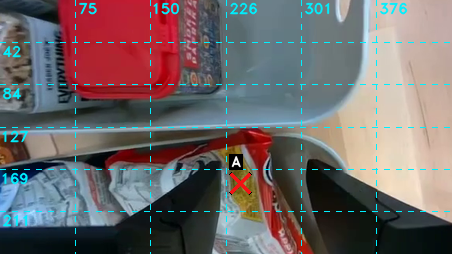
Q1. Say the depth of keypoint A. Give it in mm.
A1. approximately 108 millimetres

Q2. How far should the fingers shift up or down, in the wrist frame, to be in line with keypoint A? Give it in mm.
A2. 4 millimetres down

